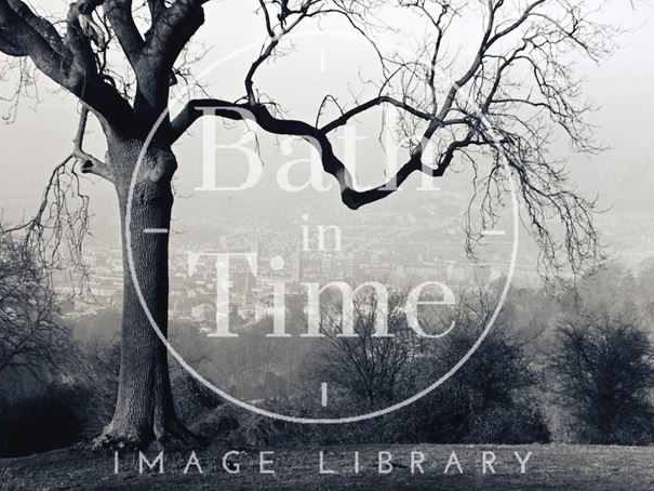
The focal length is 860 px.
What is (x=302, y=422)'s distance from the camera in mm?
21746

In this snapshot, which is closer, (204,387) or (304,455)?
(304,455)

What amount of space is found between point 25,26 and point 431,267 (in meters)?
22.6

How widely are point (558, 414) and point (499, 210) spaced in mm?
22358

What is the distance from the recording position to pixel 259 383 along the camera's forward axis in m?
33.2

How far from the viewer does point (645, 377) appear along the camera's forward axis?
30.0 meters

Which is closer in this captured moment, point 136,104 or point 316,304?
point 136,104

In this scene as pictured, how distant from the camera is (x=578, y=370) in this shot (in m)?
31.4

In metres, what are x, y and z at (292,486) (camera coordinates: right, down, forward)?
(-0.33, 2.28, 8.14)

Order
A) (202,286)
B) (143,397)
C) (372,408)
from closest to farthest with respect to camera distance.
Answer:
(143,397)
(202,286)
(372,408)

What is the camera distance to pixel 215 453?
361 inches

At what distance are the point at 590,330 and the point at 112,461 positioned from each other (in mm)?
26561

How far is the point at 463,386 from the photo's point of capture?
26.1m

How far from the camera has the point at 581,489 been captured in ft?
27.8

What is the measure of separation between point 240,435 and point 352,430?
3.58m

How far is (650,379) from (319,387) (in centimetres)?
1165

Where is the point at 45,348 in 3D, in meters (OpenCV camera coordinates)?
(-8.79, 3.23, 26.77)

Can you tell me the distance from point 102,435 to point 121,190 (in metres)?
2.72

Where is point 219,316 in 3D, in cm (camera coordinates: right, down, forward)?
(-248, 164, 1986)

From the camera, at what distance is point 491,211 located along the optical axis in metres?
10.9

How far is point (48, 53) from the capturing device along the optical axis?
9.00 metres

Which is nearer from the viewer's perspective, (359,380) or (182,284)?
(182,284)

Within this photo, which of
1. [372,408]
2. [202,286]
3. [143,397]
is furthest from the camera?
[372,408]
